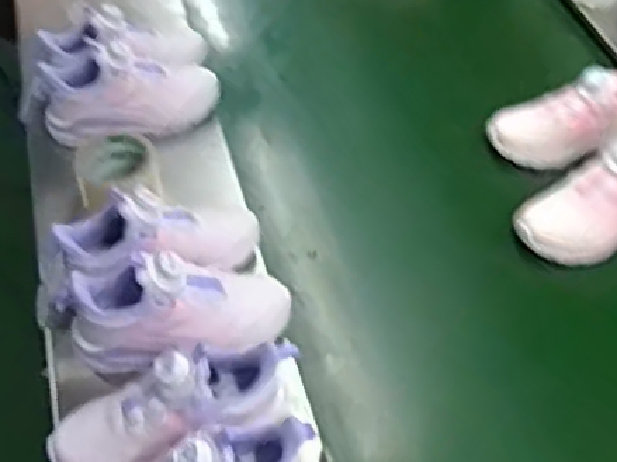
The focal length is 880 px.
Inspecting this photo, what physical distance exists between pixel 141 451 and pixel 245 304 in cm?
19.5

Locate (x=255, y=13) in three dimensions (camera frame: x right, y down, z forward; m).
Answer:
(-0.086, -0.352, 1.412)

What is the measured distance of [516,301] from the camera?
1.008 m

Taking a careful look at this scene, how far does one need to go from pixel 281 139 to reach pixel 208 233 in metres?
0.260

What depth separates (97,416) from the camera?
78.3cm

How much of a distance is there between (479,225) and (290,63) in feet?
1.336

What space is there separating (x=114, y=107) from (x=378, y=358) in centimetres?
46.2

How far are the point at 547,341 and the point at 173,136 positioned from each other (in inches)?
20.43

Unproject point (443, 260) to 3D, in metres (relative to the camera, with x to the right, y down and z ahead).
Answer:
(0.161, 0.035, 1.049)

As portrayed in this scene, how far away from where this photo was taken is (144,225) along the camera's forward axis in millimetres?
875

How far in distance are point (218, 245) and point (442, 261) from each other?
0.275 meters

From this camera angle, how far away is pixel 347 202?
1.100m

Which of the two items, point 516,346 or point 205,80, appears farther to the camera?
point 205,80

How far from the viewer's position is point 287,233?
104.8cm

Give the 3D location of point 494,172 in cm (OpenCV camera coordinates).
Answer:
(24.2, -7.7, 114.4)

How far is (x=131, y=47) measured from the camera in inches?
44.26

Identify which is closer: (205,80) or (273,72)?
(205,80)

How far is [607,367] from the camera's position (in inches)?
36.67

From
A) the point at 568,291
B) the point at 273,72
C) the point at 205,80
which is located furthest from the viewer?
the point at 273,72

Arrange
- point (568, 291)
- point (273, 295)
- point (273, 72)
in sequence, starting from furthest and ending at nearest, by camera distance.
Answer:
1. point (273, 72)
2. point (568, 291)
3. point (273, 295)

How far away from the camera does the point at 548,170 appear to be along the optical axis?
1.113m

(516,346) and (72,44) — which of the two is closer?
(516,346)

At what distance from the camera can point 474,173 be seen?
3.752ft
